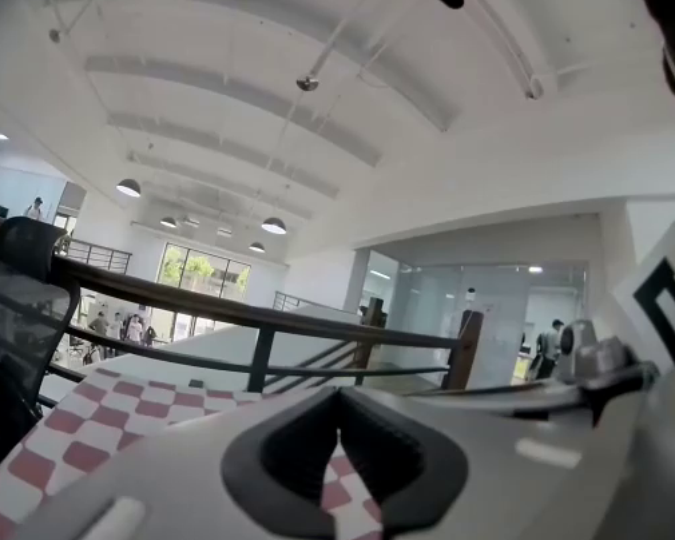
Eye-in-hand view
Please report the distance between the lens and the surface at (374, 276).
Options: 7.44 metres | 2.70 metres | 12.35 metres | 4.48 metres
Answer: 4.48 metres
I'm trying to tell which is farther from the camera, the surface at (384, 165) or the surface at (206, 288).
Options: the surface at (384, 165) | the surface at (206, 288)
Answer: the surface at (206, 288)
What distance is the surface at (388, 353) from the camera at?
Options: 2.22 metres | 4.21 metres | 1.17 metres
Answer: 4.21 metres
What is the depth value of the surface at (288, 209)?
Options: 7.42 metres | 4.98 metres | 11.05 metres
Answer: 4.98 metres
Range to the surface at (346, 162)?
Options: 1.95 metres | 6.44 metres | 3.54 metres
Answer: 3.54 metres
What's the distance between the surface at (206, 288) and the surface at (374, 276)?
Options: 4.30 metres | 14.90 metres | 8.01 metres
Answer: 4.30 metres
